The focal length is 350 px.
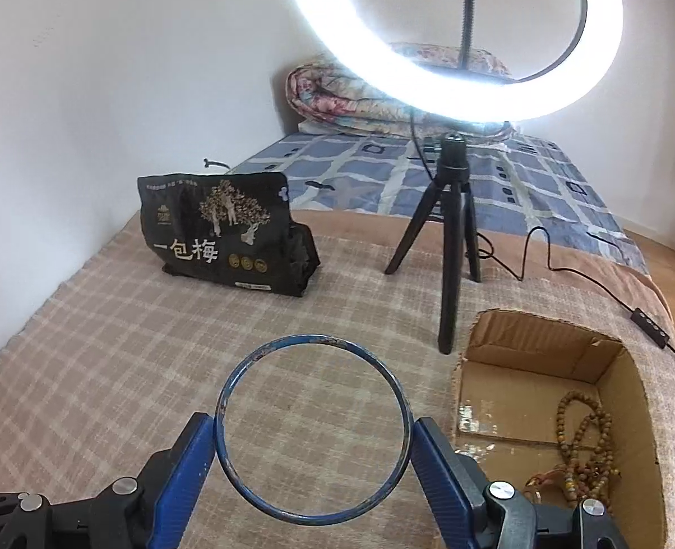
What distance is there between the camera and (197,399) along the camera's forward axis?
0.938ft

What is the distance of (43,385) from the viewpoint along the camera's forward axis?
0.291m

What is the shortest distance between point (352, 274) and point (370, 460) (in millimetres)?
238

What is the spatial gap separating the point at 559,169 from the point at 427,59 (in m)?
0.517

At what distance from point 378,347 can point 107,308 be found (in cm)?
36.5

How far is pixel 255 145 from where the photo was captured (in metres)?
1.003

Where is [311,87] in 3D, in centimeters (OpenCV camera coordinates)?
(-6.9, -61.2, 100.4)

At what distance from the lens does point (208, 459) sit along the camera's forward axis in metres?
0.095

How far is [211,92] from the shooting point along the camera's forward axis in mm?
764

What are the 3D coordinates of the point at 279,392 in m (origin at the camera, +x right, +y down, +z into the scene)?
(-0.051, 0.104, 0.291)

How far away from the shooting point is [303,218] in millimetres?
560

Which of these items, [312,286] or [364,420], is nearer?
[364,420]

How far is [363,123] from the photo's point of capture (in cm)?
104.2

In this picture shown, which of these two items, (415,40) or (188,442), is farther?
(415,40)

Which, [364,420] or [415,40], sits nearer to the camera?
[364,420]

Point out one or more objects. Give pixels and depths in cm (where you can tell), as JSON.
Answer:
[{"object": "worn blue bangle", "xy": [314, 429]}, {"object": "lit ring light", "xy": [452, 27]}, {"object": "small black tripod", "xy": [452, 241], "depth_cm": 31.0}, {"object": "cardboard box", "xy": [637, 381]}]

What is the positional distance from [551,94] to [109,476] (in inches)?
19.29

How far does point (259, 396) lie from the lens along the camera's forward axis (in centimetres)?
28.8
